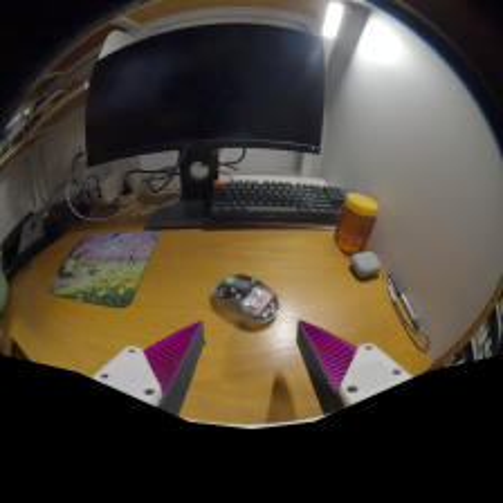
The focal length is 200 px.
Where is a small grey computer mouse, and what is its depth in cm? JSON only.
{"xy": [248, 295], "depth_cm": 26.2}
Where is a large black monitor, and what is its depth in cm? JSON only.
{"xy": [196, 90], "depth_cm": 27.6}
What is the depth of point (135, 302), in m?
0.269
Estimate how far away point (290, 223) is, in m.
0.450
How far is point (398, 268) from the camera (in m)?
0.313
